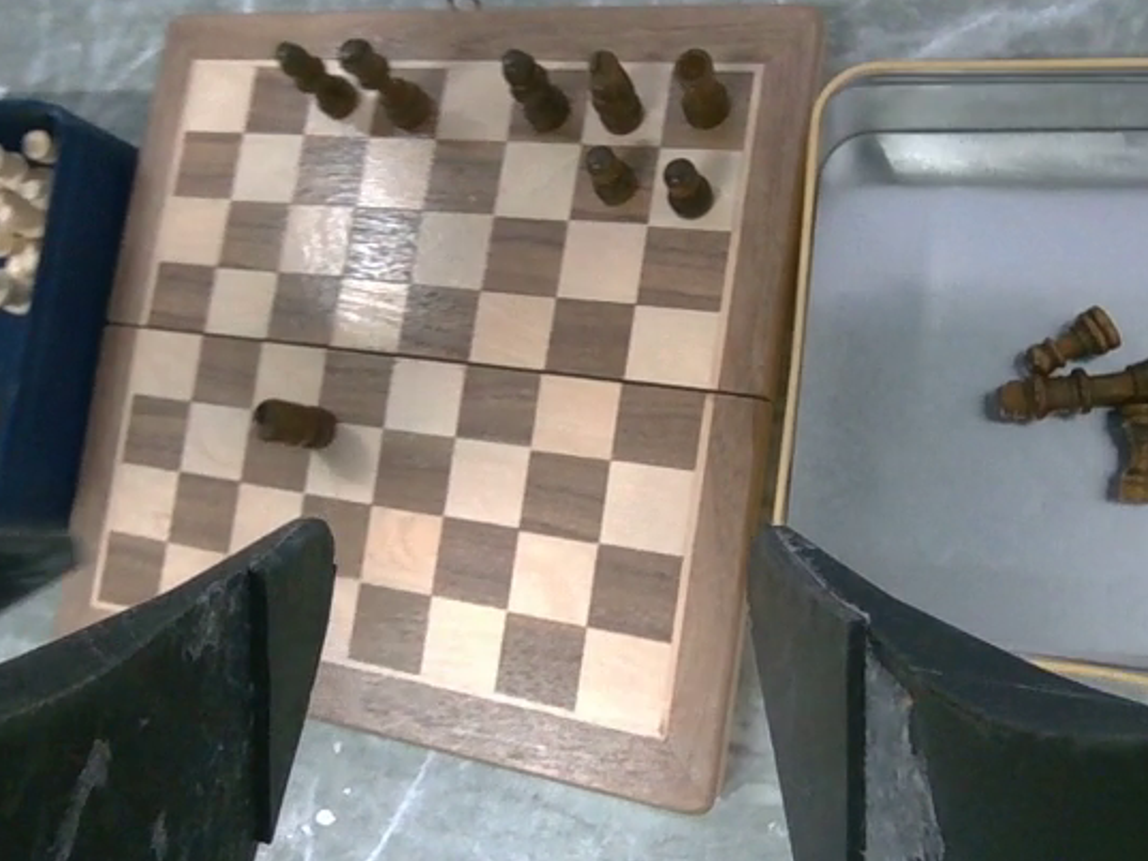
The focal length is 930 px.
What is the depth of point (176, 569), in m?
0.38
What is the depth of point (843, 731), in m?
0.10
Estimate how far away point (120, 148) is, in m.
0.41
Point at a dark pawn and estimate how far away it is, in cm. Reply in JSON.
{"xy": [687, 186], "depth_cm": 31.3}
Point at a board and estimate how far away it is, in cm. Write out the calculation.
Pixel: (390, 274)
Edges: (384, 732), (497, 11)
Apparent size = √((497 − 384)² + (732 − 11)²) = 730 px
Real size ≈ 28.5 cm
Depth = focal length × real size / apparent size = 930 × 28.5 / 730 = 36.3 cm
